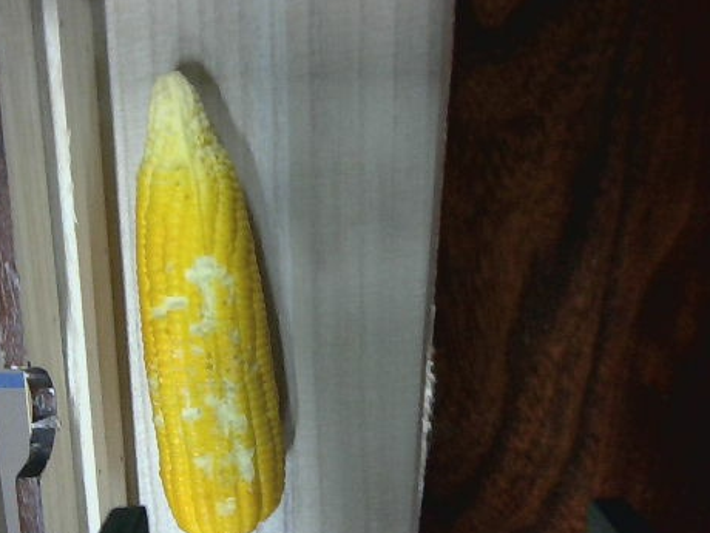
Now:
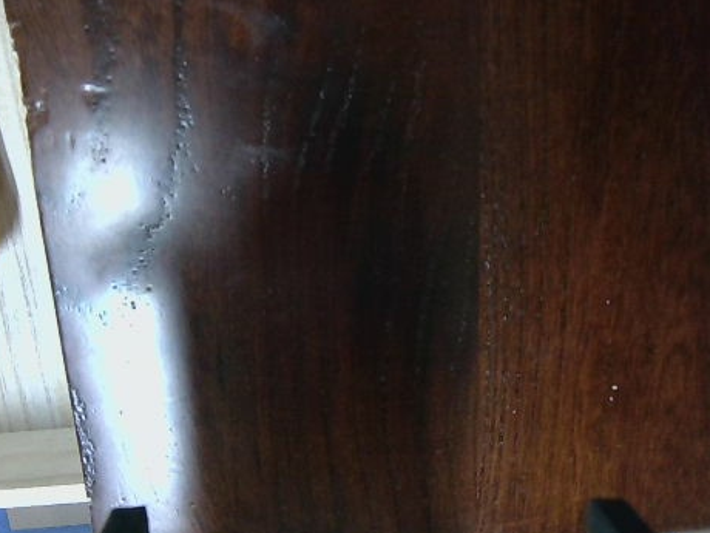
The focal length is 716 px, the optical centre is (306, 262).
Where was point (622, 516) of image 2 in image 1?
on the gripper
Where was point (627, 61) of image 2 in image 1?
out of view
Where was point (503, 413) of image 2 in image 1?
out of view
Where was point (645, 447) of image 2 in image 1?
out of view
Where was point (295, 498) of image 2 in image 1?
out of view
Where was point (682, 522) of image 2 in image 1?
out of view
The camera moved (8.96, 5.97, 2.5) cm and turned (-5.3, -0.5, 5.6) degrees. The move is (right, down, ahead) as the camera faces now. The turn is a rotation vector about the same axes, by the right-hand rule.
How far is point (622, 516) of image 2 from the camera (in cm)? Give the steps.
Same point in image 1: it moves with the camera, so can't triangulate
Depth ≈ 13.4 cm
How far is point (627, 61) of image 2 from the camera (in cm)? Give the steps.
Same point in image 1: out of view, so can't triangulate
Depth ≈ 22.4 cm
